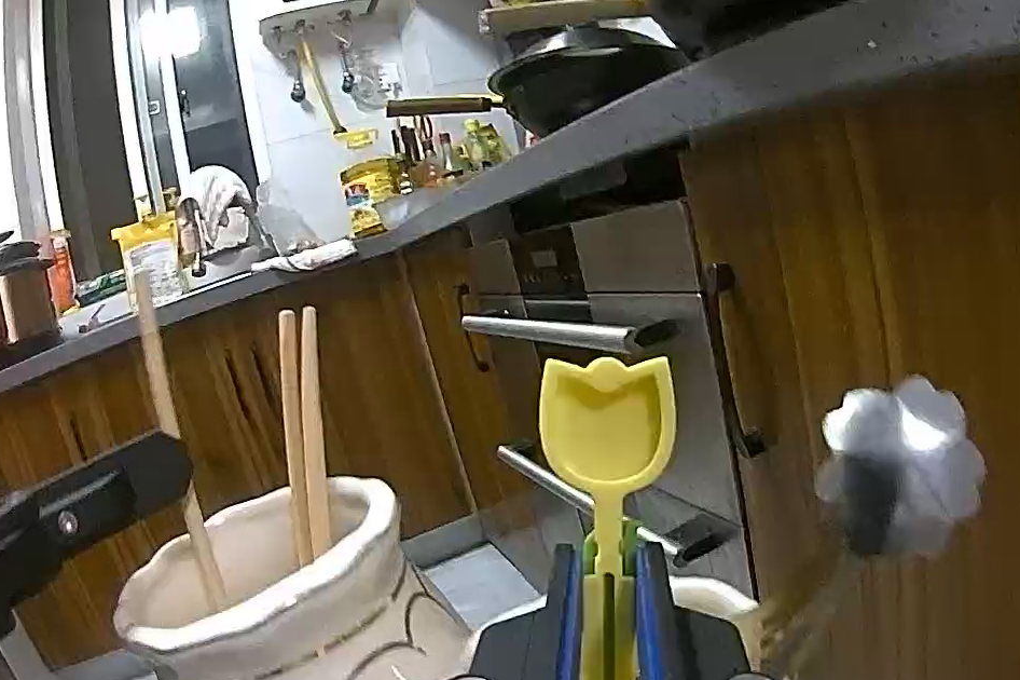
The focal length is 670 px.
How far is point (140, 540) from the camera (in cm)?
120.7
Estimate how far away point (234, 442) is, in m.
1.290
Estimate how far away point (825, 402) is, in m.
0.434
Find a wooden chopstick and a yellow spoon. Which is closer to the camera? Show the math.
Wooden chopstick: pixel (289, 318), depth ≈ 18.2 cm
Yellow spoon: pixel (607, 421), depth ≈ 14.9 cm
Compare the depths: 14.9 < 18.2
Closer: yellow spoon
